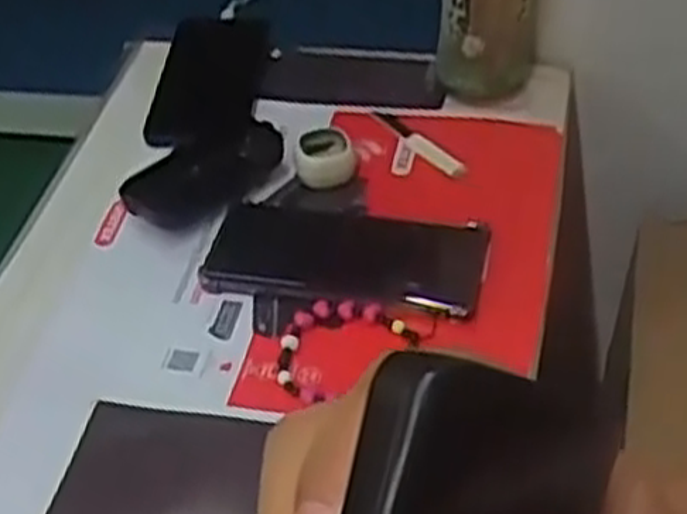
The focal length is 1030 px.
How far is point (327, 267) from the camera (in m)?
0.614
